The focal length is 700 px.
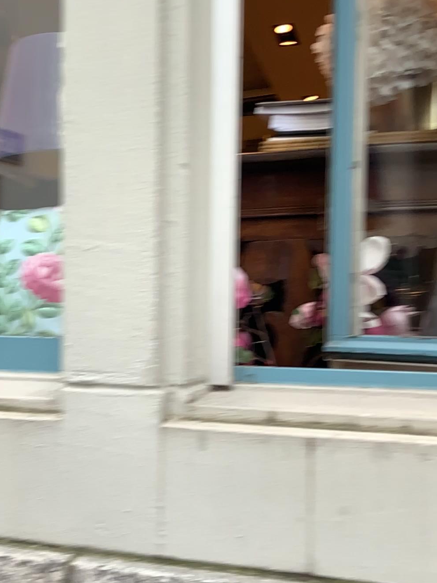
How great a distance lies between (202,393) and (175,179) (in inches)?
9.6

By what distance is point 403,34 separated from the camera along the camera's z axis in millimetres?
1390

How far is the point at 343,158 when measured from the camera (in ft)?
4.34

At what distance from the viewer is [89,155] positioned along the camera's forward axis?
760 millimetres

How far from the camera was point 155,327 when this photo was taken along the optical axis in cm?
76

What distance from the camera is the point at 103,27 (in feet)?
2.48

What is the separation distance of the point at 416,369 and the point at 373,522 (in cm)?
49

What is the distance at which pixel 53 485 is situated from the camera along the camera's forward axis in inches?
29.7

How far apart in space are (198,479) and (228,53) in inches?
18.9

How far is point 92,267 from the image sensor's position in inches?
30.7

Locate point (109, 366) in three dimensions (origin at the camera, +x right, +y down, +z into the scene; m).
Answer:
(-0.12, 0.09, 0.80)

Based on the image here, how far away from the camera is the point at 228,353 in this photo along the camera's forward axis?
2.69ft

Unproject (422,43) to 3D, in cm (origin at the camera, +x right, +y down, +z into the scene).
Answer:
(40, -48, 139)

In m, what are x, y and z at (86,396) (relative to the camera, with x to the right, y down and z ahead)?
(-0.14, 0.11, 0.76)

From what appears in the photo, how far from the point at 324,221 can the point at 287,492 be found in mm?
843

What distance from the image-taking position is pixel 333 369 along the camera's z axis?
89 centimetres

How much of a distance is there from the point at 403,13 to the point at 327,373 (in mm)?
860

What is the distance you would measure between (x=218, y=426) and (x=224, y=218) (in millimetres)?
240
